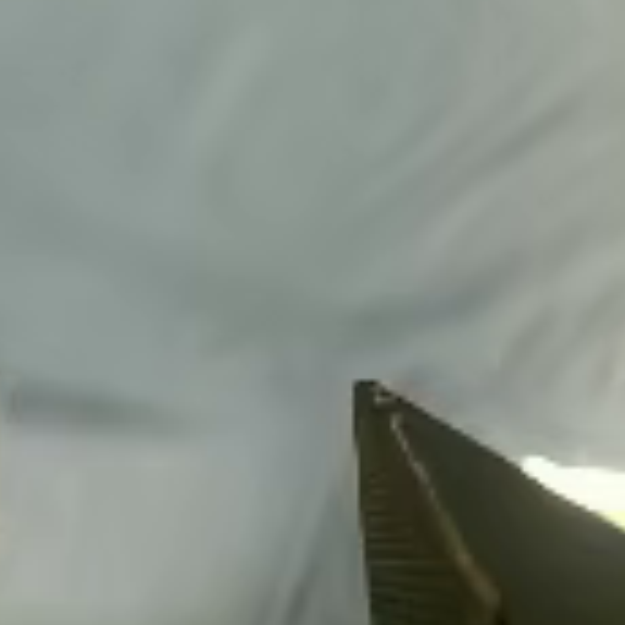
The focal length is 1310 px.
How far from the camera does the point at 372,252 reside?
0.39m

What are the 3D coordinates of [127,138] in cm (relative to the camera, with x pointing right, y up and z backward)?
(-4.5, 4.2, -31.4)

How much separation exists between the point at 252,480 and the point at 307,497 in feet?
0.09

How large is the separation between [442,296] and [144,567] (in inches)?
5.03

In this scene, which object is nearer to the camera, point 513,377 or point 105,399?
point 105,399

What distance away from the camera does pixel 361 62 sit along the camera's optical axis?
1.172 ft

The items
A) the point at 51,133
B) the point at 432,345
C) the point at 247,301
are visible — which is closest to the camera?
the point at 51,133

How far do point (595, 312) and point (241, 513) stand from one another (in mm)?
164

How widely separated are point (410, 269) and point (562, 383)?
4.56 inches

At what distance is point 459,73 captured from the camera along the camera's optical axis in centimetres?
38.5

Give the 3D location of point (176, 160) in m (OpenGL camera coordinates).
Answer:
(-0.034, 0.038, -0.327)

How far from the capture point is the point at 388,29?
0.36 meters

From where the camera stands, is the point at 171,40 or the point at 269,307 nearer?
the point at 171,40

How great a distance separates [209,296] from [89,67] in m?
0.08

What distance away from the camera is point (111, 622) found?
1.265 feet

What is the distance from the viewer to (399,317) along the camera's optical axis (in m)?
0.41

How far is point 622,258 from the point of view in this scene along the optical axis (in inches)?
19.13

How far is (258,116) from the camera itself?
1.114 feet

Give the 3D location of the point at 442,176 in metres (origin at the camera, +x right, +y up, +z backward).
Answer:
(0.039, 0.041, -0.400)

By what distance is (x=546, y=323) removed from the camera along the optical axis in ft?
1.55

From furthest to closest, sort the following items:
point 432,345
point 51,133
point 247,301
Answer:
point 432,345, point 247,301, point 51,133

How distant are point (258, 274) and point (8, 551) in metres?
0.10
